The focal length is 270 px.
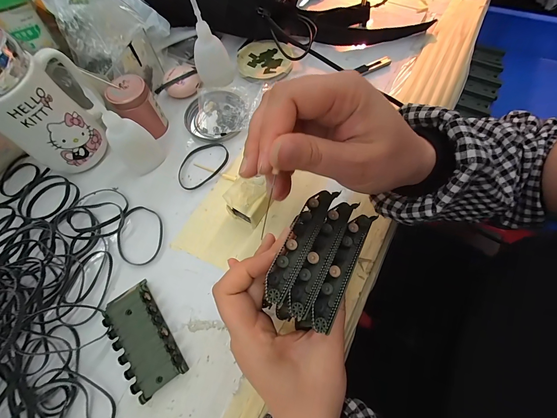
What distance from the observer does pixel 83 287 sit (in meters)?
0.273

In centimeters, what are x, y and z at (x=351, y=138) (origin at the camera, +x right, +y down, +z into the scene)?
(4.3, -4.2, 16.0)

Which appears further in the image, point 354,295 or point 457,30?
point 457,30

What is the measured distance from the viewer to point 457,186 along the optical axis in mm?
190

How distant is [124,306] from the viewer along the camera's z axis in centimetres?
25.6

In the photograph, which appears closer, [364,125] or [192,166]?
[364,125]

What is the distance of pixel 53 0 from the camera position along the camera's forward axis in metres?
0.317

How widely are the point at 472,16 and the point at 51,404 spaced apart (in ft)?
2.266

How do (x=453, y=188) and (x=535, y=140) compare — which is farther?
(x=535, y=140)

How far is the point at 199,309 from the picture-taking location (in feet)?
0.865

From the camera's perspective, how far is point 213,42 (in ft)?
1.083

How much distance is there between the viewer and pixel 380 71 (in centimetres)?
37.3

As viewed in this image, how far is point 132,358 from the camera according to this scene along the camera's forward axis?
0.238m

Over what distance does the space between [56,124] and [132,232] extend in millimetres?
131

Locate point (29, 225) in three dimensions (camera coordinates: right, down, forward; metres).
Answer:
(-0.273, 0.018, 0.297)

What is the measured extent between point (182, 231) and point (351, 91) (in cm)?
22.6

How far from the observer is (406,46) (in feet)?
1.302

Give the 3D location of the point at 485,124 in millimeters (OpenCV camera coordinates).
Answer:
(197, -80, 257)

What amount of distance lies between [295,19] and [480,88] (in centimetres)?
42.4

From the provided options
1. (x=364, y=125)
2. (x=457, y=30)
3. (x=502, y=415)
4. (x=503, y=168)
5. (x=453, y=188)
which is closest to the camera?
(x=364, y=125)

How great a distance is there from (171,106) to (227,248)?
0.219m

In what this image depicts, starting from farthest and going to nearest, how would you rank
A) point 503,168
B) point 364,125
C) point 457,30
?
point 457,30 → point 503,168 → point 364,125

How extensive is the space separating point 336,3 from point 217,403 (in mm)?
568
